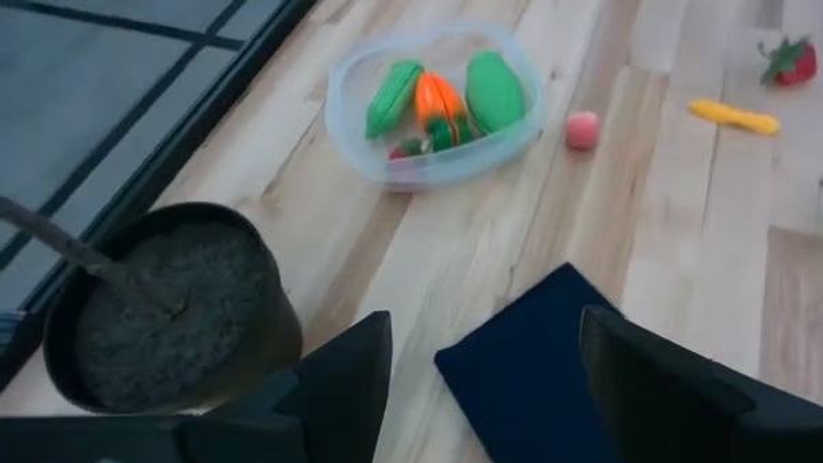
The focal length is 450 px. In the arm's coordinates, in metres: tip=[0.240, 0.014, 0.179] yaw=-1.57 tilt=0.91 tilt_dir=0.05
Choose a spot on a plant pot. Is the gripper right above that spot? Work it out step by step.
Plant pot: at (132, 363)
Spot straight below the gripper: (480, 445)
Error right in the picture: about -0.183 m
Error up in the picture: about 0.030 m
Picture right, in the arm's axes = (cos(yaw), sin(yaw)) = (cos(-1.57), sin(-1.57)) = (0.001, -1.000)
Picture up, in the arm's axes = (-sin(yaw), cos(yaw)) = (1.000, 0.001)
Move = error right * picture right + error up * picture up = -0.183 * (0.001, -1.000) + 0.030 * (1.000, 0.001) = (0.030, 0.183) m
Goal = tip + move = (0.240, 0.014) + (0.030, 0.183) = (0.270, 0.197) m
Length of the move = sqrt(0.030^2 + 0.183^2) = 0.185 m
Lined up (within 0.02 m)? 0.185 >= 0.02, so no
